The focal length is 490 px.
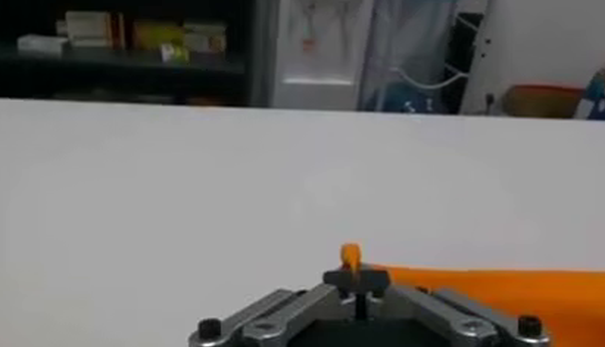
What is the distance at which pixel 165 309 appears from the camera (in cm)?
30.4

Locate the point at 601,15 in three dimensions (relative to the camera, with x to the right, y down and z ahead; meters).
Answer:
(1.328, -0.701, 2.038)

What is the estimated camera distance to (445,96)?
1.870 metres

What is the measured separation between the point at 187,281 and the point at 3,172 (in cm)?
20.4

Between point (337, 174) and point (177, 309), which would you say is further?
point (337, 174)

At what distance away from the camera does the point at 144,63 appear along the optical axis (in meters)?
1.572

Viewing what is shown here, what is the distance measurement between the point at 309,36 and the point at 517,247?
1.261 metres

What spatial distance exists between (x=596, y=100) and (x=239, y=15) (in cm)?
149.7

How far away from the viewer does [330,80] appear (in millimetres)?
1619

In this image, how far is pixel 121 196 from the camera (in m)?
0.398

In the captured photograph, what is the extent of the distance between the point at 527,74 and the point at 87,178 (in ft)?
7.090

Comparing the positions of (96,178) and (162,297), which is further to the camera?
(96,178)

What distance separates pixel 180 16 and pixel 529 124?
1469 mm

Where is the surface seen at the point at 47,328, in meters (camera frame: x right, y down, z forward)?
(-0.145, 0.088, 0.285)

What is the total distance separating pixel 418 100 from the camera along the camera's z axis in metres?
1.831

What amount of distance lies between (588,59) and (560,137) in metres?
1.921

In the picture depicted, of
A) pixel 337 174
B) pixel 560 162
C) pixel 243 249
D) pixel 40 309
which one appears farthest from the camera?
pixel 560 162

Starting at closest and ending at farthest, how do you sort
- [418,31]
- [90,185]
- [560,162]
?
[90,185]
[560,162]
[418,31]

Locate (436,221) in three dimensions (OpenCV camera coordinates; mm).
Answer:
(115, 41, 408)

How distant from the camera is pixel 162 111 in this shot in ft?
1.757

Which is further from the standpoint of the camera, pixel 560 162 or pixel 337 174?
pixel 560 162

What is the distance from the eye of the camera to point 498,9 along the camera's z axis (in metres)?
1.962

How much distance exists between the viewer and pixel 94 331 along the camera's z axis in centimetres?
28.7
